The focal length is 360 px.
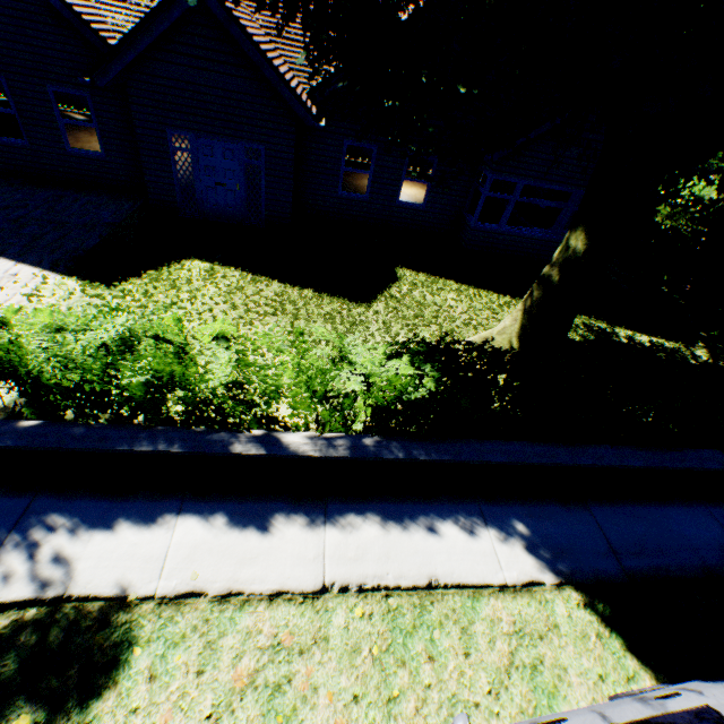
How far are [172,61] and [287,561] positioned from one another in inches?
440

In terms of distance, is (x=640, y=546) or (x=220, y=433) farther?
(x=640, y=546)

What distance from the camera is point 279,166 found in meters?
10.4

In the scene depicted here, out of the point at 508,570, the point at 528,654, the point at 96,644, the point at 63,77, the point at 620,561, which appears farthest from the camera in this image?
the point at 63,77

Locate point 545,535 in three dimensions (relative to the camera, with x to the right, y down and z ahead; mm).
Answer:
(2555, 2413, 5031)

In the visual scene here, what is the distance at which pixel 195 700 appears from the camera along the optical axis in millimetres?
3230

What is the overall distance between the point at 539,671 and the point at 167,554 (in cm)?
421

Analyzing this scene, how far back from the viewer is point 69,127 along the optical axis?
15.8 m

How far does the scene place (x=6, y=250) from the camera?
317 inches

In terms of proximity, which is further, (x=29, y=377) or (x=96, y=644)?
(x=29, y=377)

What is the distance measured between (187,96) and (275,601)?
11227 millimetres

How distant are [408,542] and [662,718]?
2555mm

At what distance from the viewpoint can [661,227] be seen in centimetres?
1145

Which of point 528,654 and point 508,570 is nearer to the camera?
point 528,654

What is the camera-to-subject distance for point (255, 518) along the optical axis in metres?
4.52

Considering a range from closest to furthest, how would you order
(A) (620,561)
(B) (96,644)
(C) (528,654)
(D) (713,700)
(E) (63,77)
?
(D) (713,700) < (B) (96,644) < (C) (528,654) < (A) (620,561) < (E) (63,77)

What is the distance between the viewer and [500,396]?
4.89 m

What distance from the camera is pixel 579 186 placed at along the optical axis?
11406mm

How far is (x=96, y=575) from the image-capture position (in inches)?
150

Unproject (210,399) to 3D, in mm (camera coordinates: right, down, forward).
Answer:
(-1848, 464, 4430)

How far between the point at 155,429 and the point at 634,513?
22.9ft

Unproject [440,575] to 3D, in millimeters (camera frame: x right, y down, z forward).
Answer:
(955, 2591, 4398)

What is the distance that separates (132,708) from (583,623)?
15.5 feet
